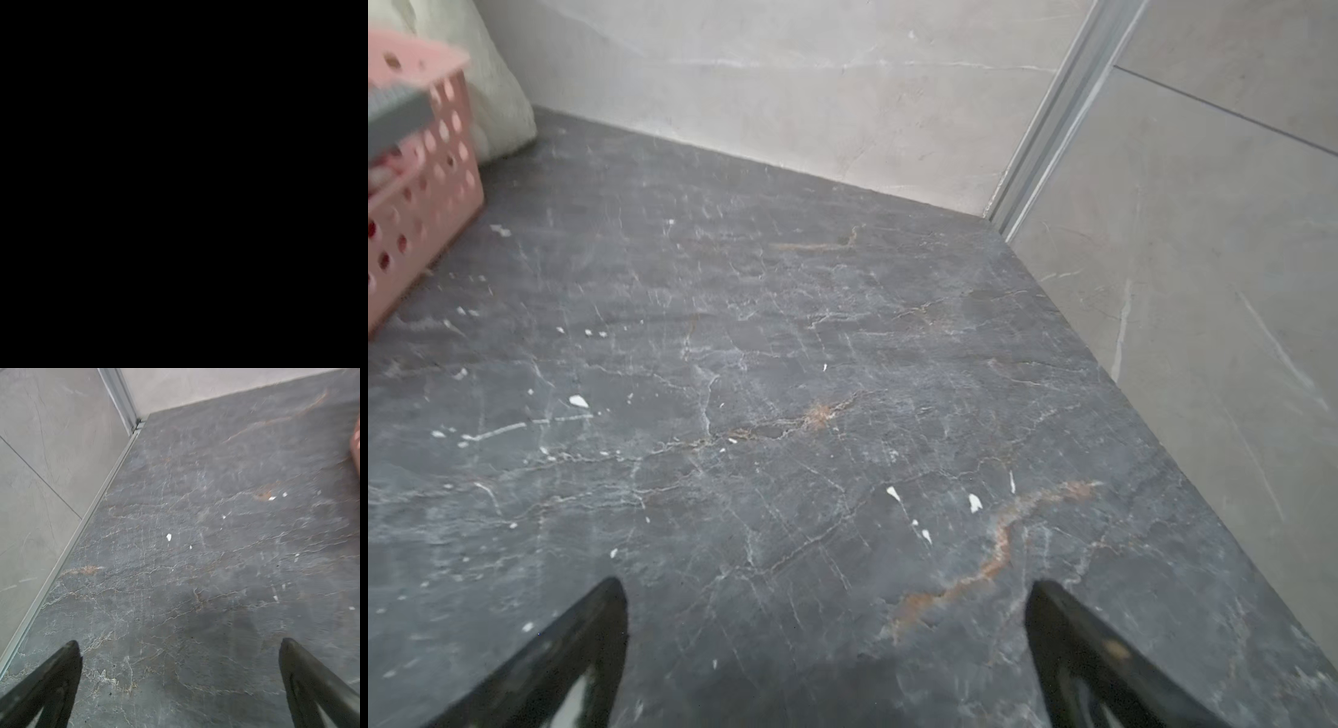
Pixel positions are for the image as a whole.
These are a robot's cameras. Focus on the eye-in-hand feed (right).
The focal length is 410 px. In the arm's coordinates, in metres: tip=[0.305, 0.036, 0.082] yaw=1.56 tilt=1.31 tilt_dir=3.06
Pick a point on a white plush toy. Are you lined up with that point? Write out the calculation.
White plush toy: pixel (488, 95)
Where the gripper would land if lowered vertically: (779, 682)
Gap right in the image: about -0.238 m
Gap up in the image: about 0.271 m
Image right, in the arm's axes = (cos(yaw), sin(yaw)) = (cos(1.56), sin(1.56)) = (0.011, 1.000)
Image up, in the arm's axes = (-sin(yaw), cos(yaw)) = (-1.000, 0.011)
Move = gap right * image right + gap up * image up = -0.238 * (0.011, 1.000) + 0.271 * (-1.000, 0.011) = (-0.274, -0.235) m
Target = tip + move = (0.305, 0.036) + (-0.274, -0.235) = (0.031, -0.199) m
Distance to move = sqrt((-0.274)^2 + (-0.235)^2) = 0.361 m
Lined up (within 0.02 m)? 0.361 >= 0.02, so no
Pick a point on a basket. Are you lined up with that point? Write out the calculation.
Basket: pixel (370, 253)
Where the gripper would land if lowered vertically: (779, 682)
Gap right in the image: about -0.203 m
Gap up in the image: about 0.123 m
Image right, in the arm's axes = (cos(yaw), sin(yaw)) = (cos(1.56), sin(1.56)) = (0.011, 1.000)
Image up, in the arm's axes = (-sin(yaw), cos(yaw)) = (-1.000, 0.011)
Move = gap right * image right + gap up * image up = -0.203 * (0.011, 1.000) + 0.123 * (-1.000, 0.011) = (-0.125, -0.202) m
Target = tip + move = (0.305, 0.036) + (-0.125, -0.202) = (0.180, -0.166) m
Distance to move = sqrt((-0.125)^2 + (-0.202)^2) = 0.238 m
Lined up (within 0.02 m)? 0.238 >= 0.02, so no
